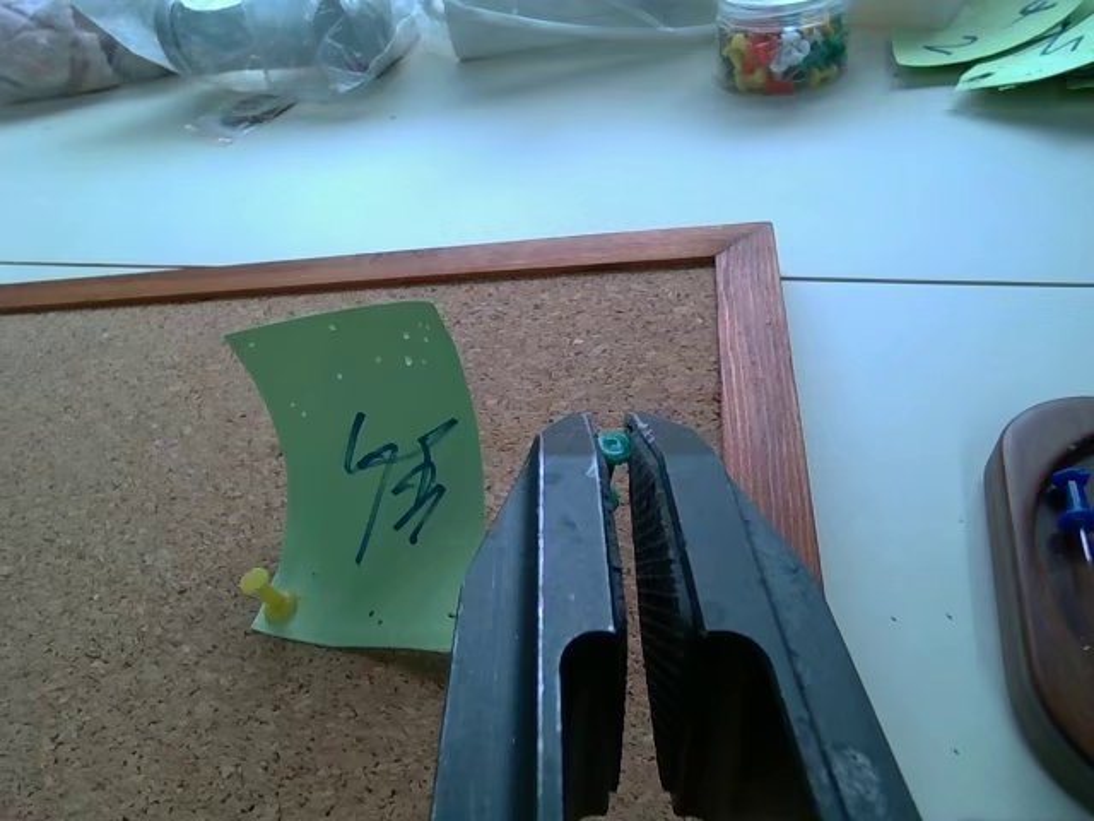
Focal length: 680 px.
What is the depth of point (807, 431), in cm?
16.9
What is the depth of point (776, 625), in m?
0.06
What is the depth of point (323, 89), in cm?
39.2
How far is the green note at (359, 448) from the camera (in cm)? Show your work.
Actual size ≈ 7.1 cm
Edges: (346, 310), (378, 647)
Size in pixels = √((378 − 346)² + (647 − 310)²) = 339 px
Depth = focal length × actual size ÷ size in pixels = 680 × 7.1 ÷ 339 = 14.2 cm
